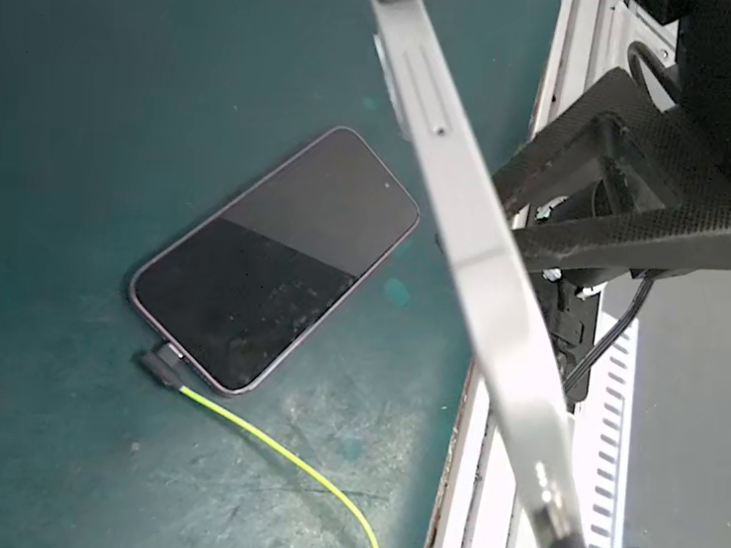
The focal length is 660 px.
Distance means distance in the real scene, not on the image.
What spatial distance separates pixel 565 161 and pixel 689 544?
37.2 centimetres

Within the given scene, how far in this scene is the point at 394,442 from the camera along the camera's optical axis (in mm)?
376

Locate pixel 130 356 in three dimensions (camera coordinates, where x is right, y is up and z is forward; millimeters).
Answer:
(-94, -32, 337)

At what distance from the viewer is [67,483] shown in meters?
0.316

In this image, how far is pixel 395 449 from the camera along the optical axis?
37.5cm

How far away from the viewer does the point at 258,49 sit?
41.0cm

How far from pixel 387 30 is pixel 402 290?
30.3cm

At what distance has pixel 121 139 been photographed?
14.29 inches

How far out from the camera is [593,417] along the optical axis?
43.5 centimetres

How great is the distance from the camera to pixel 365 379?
0.380m

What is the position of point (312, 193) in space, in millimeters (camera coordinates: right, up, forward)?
(-25, 43, 395)

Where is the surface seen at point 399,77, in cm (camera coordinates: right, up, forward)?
(0.5, 2.6, 9.7)

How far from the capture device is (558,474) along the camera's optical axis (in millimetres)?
81

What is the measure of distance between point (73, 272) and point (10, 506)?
0.088 metres

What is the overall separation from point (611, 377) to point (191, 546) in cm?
27.4

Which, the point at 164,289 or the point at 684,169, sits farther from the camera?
the point at 164,289

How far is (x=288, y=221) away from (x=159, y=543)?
0.150 meters

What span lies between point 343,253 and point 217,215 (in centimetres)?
6.6

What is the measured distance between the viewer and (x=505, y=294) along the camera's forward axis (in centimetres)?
7.3
